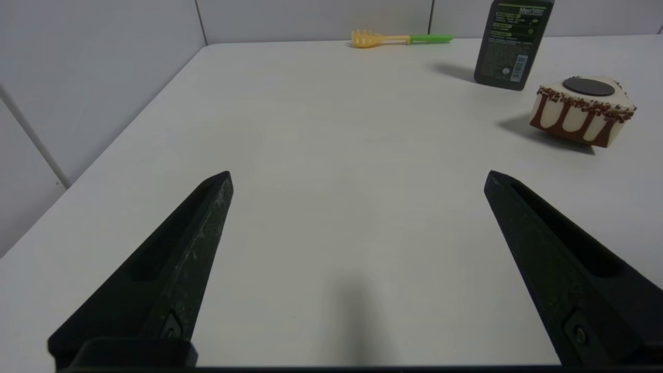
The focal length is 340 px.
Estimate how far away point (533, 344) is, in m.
0.201
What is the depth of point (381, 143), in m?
0.358
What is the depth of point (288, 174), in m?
0.323
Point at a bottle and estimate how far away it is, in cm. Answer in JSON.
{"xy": [516, 24], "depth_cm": 39.7}
